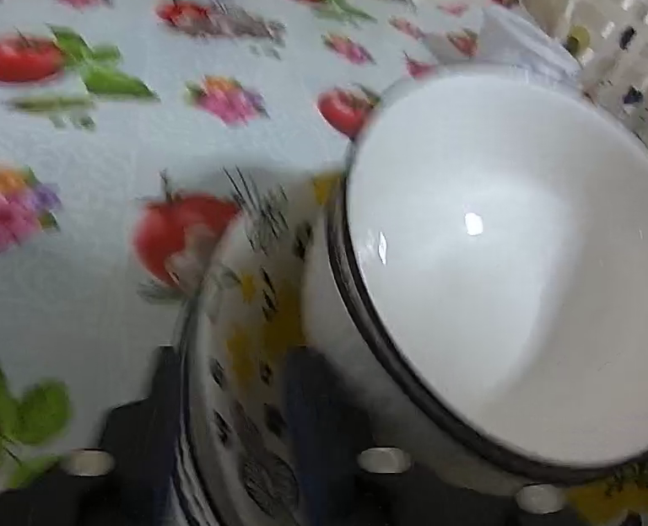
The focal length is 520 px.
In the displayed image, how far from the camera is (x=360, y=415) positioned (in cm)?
9.3

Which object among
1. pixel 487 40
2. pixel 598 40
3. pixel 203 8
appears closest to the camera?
pixel 203 8

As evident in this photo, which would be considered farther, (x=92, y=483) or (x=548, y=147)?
(x=548, y=147)

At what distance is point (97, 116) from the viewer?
10.78 inches

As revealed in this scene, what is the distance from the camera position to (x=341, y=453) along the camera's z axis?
0.082 meters

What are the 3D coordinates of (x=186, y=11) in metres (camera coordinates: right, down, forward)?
(-0.114, -0.220, 0.403)

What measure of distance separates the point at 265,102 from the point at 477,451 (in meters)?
0.307

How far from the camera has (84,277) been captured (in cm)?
20.8

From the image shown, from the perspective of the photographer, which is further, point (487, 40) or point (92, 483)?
point (487, 40)

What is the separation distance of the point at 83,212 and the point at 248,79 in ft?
0.601

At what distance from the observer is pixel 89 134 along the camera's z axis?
10.34 inches

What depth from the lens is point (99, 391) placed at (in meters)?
0.180

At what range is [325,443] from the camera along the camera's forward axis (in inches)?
3.31

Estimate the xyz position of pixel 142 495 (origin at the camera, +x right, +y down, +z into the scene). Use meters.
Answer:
(-0.026, 0.035, 0.068)

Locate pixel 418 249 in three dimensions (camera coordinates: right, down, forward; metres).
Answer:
(0.027, -0.004, 0.146)

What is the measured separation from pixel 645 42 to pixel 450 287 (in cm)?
98.4

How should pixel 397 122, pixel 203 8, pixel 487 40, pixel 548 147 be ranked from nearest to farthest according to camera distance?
pixel 397 122, pixel 548 147, pixel 203 8, pixel 487 40

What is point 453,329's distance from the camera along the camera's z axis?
14.8 cm

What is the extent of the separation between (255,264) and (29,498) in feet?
0.294

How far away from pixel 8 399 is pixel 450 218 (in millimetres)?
166

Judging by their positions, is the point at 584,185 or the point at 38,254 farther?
the point at 38,254

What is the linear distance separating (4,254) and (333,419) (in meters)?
0.179

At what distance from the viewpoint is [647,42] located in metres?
0.802
